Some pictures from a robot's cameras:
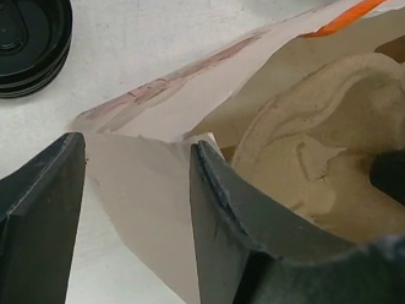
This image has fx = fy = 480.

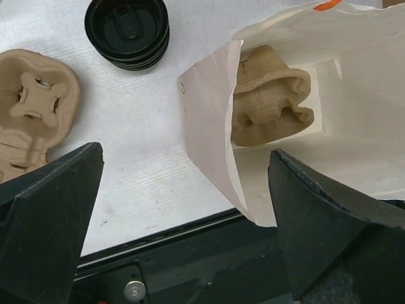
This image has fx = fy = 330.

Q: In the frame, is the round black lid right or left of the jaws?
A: left
